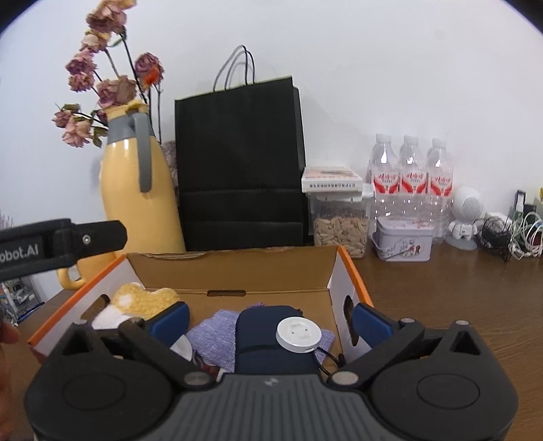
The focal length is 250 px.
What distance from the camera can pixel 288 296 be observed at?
346 mm

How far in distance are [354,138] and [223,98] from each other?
27.6 cm

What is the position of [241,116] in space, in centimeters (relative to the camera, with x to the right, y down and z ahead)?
(-5.3, -23.0, 41.1)

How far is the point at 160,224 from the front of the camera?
1.297ft

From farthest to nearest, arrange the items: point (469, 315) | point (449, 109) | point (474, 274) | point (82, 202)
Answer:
point (82, 202), point (449, 109), point (474, 274), point (469, 315)

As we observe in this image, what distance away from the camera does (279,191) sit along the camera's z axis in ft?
1.447

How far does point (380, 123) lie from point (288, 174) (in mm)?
240

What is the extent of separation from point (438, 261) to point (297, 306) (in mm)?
294

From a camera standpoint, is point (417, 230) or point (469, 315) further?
point (417, 230)

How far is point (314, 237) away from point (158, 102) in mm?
484

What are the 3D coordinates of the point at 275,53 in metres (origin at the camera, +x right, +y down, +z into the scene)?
(0.009, -0.416, 0.435)

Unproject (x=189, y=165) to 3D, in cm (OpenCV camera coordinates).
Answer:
(-16.3, -15.7, 46.8)

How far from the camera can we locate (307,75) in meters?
0.444

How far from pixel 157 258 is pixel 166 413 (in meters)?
0.340

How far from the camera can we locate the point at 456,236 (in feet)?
1.474

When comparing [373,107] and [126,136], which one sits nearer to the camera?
[126,136]

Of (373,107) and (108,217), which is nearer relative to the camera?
(108,217)

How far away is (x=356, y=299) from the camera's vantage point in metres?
0.232

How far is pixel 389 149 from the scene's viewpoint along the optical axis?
440 millimetres

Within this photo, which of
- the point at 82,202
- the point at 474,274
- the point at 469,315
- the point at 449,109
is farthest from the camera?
the point at 82,202

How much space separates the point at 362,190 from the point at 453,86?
367mm

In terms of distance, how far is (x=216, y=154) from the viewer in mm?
450

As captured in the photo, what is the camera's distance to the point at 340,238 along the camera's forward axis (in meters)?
0.432
